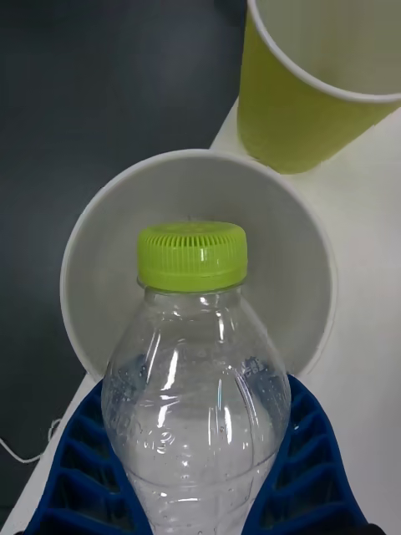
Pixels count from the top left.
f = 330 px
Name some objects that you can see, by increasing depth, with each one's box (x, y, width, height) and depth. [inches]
white paper cup: [60, 150, 277, 229], 12.3 in
yellow-green paper cup: [238, 0, 163, 173], 18.9 in

